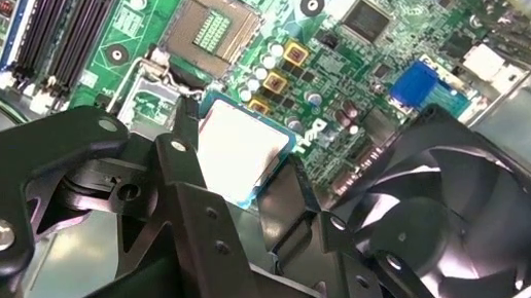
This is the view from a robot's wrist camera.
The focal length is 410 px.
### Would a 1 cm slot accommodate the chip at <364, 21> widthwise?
No.

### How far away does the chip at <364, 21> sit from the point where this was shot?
Roughly 21.2 cm.

